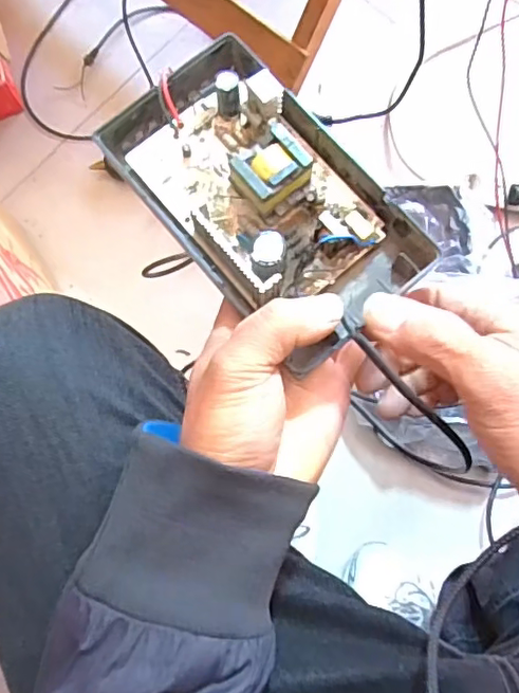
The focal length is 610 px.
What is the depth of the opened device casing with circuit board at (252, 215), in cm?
30.9
